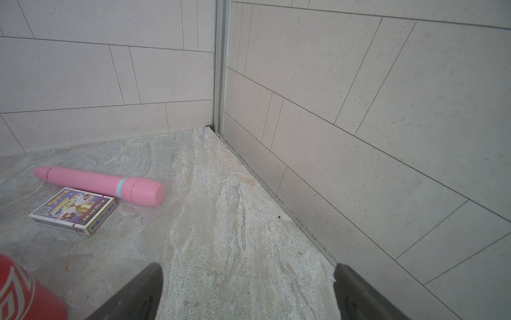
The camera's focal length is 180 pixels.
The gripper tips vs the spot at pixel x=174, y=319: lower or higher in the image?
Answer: higher
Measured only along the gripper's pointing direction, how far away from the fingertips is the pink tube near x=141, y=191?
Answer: 18.9 cm
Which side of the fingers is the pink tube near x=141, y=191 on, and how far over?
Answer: left by 18.0 cm
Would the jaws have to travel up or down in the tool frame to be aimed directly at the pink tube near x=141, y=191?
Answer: down
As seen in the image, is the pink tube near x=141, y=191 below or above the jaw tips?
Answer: above
